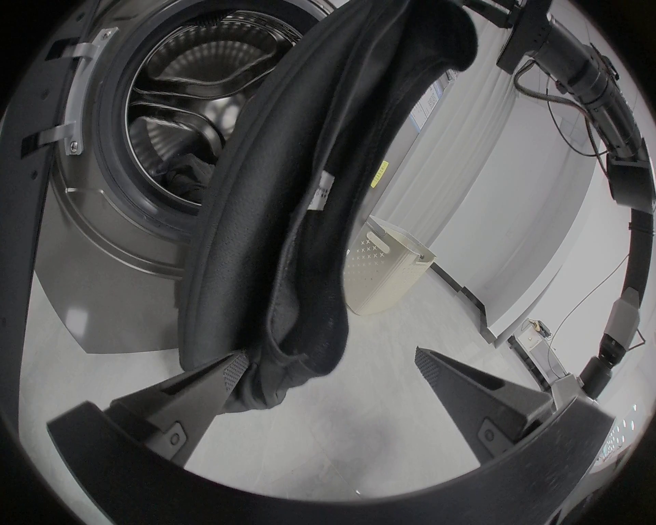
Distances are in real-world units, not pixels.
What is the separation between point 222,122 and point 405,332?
1067 mm

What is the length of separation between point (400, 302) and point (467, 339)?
705 mm

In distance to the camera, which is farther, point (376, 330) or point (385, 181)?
point (376, 330)

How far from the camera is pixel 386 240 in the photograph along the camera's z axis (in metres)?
0.62

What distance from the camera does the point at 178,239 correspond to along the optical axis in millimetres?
194

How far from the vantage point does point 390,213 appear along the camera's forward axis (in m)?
1.21

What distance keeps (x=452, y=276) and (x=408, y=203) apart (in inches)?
56.52

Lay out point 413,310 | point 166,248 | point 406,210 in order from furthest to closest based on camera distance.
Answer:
point 406,210 > point 413,310 > point 166,248

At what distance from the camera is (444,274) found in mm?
2093

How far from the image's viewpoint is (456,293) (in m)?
1.92

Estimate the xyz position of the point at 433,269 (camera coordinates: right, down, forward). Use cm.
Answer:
(145.3, 10.3, 220.1)

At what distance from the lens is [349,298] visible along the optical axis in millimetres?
768

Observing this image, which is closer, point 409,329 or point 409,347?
point 409,347

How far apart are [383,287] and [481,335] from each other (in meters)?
1.53

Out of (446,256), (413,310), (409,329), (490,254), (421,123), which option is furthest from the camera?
(446,256)

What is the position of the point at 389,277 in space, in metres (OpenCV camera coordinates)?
(0.227, 0.056, 0.627)

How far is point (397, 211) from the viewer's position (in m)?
1.24

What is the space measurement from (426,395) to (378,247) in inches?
24.39

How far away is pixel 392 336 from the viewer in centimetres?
74.0

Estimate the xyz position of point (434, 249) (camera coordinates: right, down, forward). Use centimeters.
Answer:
(145.8, -16.3, 218.2)

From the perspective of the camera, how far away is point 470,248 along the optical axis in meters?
1.83

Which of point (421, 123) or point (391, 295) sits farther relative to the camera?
point (391, 295)

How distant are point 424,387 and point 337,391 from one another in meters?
0.41
